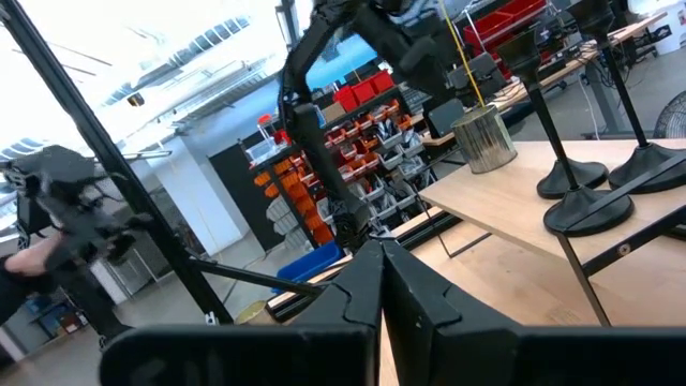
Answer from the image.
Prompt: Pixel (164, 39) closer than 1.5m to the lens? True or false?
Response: False.

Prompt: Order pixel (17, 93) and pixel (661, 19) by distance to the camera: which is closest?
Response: Pixel (661, 19).

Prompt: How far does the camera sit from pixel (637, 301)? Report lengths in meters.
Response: 0.38m.

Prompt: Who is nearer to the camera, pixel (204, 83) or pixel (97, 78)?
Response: Pixel (97, 78).

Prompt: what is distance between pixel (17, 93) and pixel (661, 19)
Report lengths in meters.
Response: 5.14m.

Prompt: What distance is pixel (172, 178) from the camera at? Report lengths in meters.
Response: 4.30m.

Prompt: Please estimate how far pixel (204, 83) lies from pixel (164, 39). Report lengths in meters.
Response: 0.68m.

